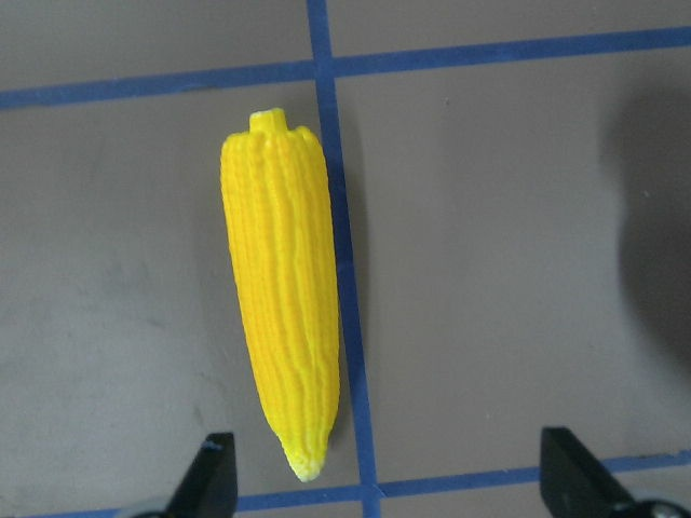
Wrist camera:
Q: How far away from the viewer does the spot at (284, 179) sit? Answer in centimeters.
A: 21.9 centimeters.
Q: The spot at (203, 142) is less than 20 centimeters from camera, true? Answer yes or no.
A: No.
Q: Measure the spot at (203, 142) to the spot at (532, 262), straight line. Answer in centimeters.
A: 18.7 centimeters.
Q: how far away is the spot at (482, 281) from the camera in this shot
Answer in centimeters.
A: 27.5 centimeters.
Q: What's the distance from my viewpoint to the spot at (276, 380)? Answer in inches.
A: 9.5 inches.
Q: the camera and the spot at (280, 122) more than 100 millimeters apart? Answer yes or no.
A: Yes.
